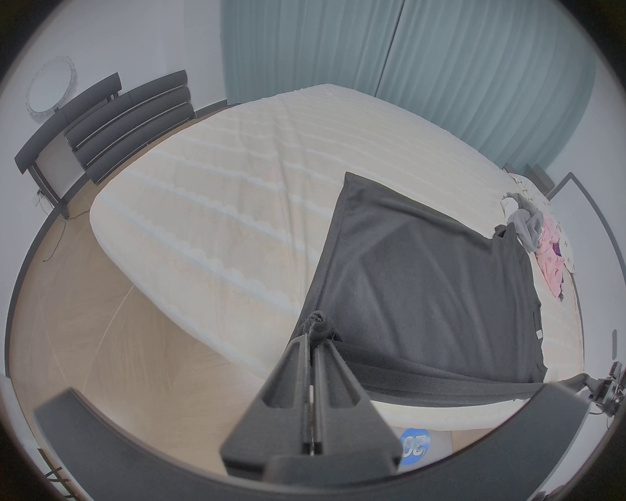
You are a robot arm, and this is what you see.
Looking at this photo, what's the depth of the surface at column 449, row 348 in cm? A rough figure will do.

17 cm

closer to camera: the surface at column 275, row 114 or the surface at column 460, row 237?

The surface at column 460, row 237

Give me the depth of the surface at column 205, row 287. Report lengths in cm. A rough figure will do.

18 cm

